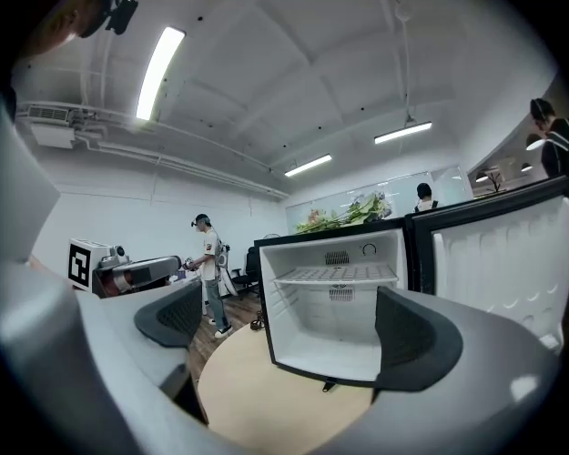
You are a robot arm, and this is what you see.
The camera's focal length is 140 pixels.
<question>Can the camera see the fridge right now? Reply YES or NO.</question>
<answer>YES</answer>
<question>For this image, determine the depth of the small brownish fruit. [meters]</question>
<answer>I don't see any small brownish fruit in this image.</answer>
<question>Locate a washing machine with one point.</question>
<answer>I'd need a view that shows the washing machine, and this one doesn't.</answer>
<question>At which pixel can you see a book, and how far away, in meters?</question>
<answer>I'd need a view that shows the book, and this one doesn't.</answer>
